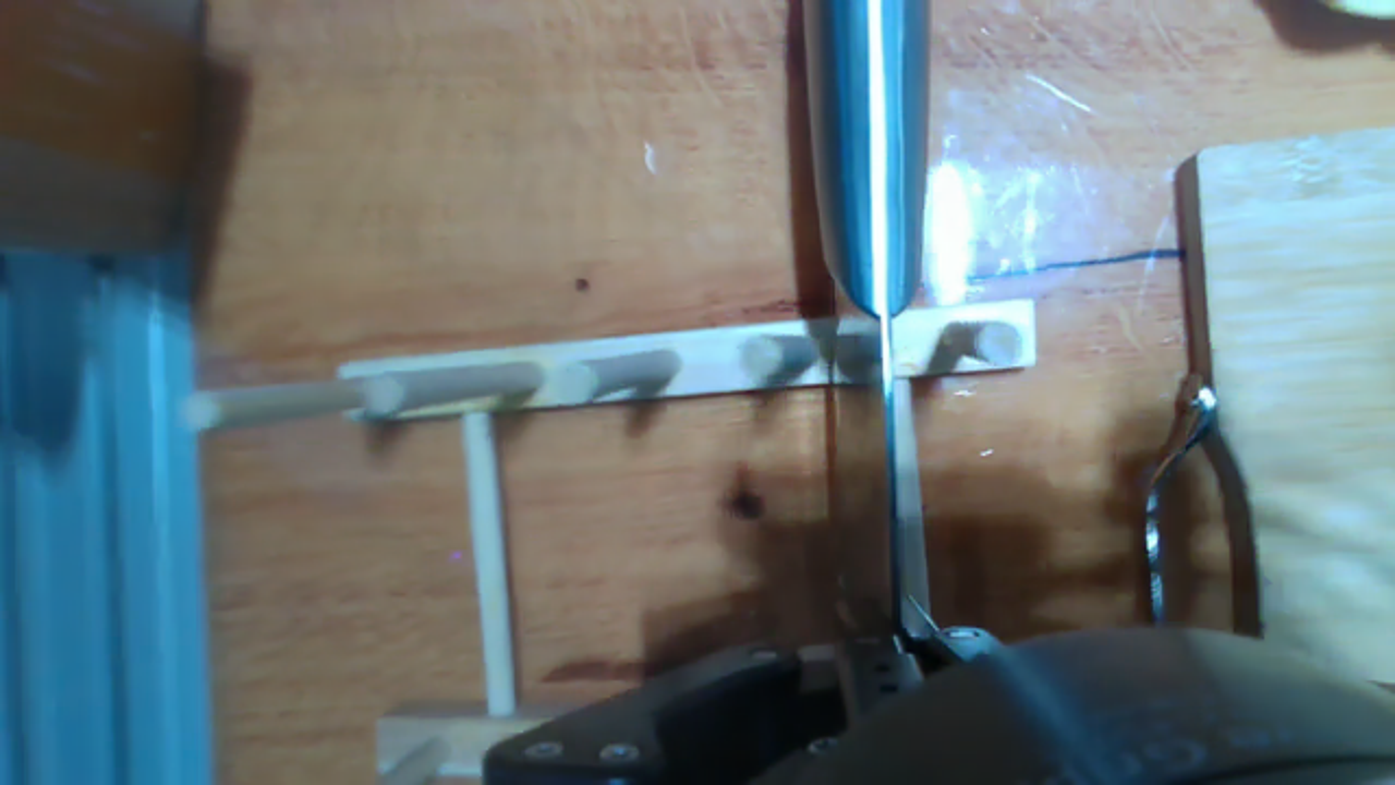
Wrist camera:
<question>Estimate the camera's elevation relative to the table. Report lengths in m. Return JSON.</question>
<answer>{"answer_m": 0.306}</answer>
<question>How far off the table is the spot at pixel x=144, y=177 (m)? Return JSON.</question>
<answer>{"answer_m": 0.020}</answer>
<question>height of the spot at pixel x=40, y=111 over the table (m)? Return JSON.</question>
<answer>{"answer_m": 0.065}</answer>
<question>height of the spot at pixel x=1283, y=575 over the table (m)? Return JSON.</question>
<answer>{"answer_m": 0.016}</answer>
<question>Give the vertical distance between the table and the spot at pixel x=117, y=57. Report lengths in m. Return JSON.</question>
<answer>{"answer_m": 0.040}</answer>
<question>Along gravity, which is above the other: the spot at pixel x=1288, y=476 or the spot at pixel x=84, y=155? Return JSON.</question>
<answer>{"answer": "spot at pixel x=84, y=155"}</answer>
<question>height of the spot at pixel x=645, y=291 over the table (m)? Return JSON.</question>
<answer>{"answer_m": 0.000}</answer>
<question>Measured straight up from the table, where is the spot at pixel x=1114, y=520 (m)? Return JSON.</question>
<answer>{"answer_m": 0.000}</answer>
